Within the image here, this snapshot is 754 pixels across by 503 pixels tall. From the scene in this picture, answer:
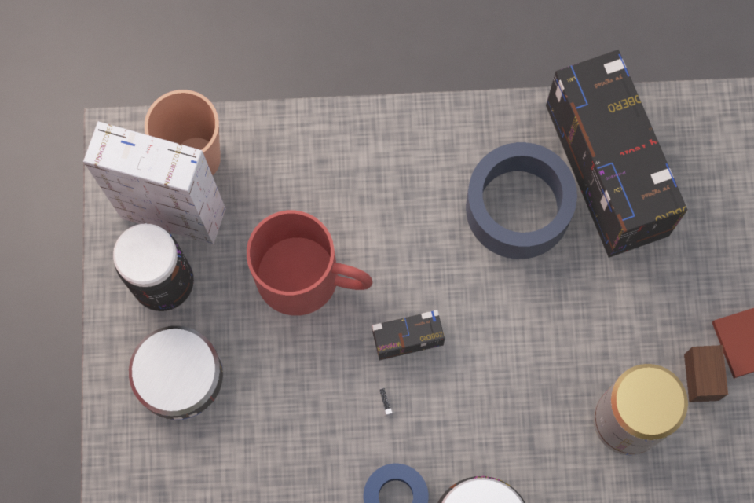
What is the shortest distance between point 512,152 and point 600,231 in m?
0.115

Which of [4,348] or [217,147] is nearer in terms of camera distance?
[217,147]

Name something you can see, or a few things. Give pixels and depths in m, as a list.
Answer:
- can (175, 372): 1.326 m
- cup (186, 123): 1.386 m

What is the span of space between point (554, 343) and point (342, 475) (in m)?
0.238

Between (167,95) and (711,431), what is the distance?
1.958 feet

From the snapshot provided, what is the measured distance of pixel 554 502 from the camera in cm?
132.6

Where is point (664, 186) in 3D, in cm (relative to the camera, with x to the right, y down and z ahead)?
(26.2, -5.9, 130.5)

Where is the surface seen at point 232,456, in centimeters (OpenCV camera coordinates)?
(-13.5, 19.2, 134.1)

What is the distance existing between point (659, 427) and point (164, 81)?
47.23 inches

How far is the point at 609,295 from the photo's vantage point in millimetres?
1376

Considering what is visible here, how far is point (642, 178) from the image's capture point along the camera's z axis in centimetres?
130.8

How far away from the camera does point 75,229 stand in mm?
2137

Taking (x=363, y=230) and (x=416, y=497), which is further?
(x=363, y=230)

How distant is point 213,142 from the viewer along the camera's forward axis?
1316 mm

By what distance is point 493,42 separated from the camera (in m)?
2.204

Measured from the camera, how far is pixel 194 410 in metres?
1.322

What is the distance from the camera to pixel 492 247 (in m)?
1.376
